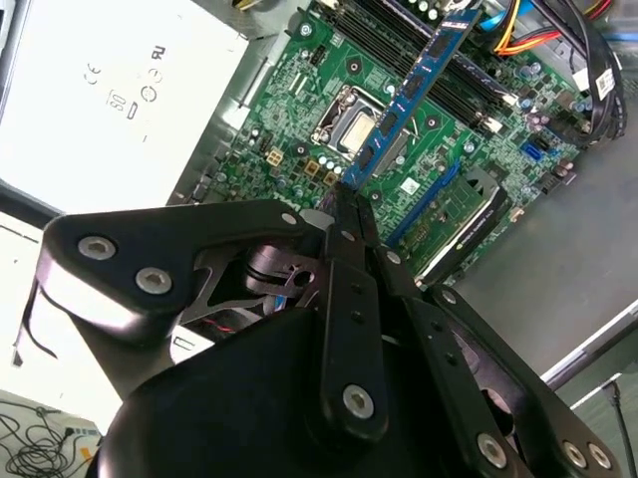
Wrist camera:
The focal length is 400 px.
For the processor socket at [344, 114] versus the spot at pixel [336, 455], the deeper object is the processor socket at [344, 114].
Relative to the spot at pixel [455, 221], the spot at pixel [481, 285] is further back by 3 in.
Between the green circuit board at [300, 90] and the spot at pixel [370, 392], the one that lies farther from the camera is the green circuit board at [300, 90].
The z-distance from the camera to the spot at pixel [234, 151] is 13 in.
